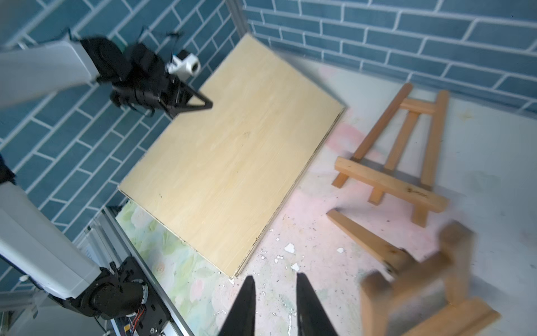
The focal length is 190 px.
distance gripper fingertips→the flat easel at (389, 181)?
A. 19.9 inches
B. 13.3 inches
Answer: B
